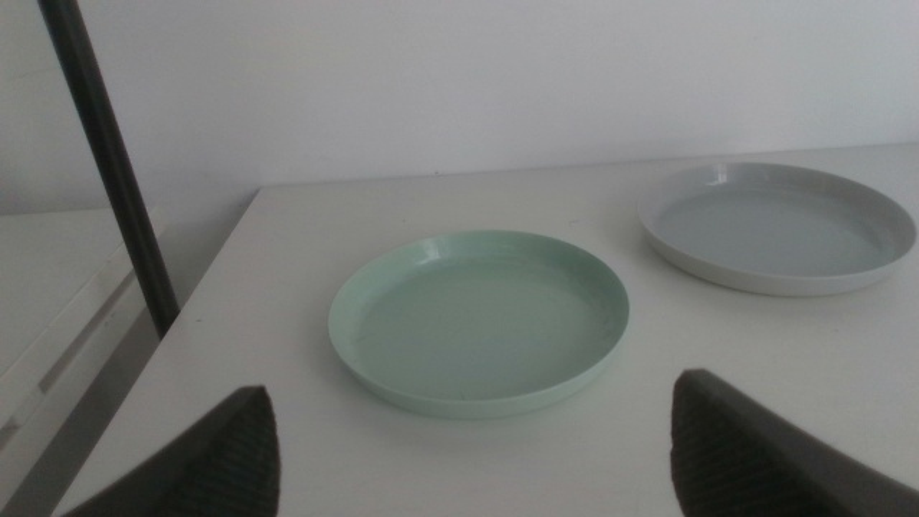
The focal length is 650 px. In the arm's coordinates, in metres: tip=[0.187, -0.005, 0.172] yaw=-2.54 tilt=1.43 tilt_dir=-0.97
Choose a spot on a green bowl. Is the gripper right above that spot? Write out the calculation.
Green bowl: at (481, 319)
Where the gripper would land: below the picture
Offset right in the picture ≈ 0.006 m
Offset up in the picture ≈ 0.272 m
Picture right, in the arm's axes = (cos(yaw), sin(yaw)) = (cos(-2.54), sin(-2.54)) = (-0.824, -0.566)
Picture up, in the arm's axes = (-sin(yaw), cos(yaw)) = (0.566, -0.824)
Move = offset right × picture right + offset up × picture up = 0.006 × (-0.824, -0.566) + 0.272 × (0.566, -0.824) = (0.149, -0.228) m
New position = tip + move = (0.187, -0.005) + (0.149, -0.228) = (0.336, -0.233) m
Length of the move = √(0.149² + (-0.228)²) = 0.272 m
Lined up (within 0.02 m)? 0.272 ≥ 0.02, so no
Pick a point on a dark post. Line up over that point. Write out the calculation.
Dark post: at (111, 164)
Where the gripper would land: below the picture
Offset right in the picture ≈ -0.234 m
Offset up in the picture ≈ 0.316 m
Picture right, in the arm's axes = (cos(yaw), sin(yaw)) = (cos(-2.54), sin(-2.54)) = (-0.824, -0.566)
Picture up, in the arm's axes = (-sin(yaw), cos(yaw)) = (0.566, -0.824)
Move = offset right × picture right + offset up × picture up = -0.234 × (-0.824, -0.566) + 0.316 × (0.566, -0.824) = (0.372, -0.128) m
New position = tip + move = (0.187, -0.005) + (0.372, -0.128) = (0.559, -0.133) m
Length of the move = √(0.372² + (-0.128)²) = 0.393 m
Lined up already (within 0.02 m)? 0.393 ≥ 0.02, so no
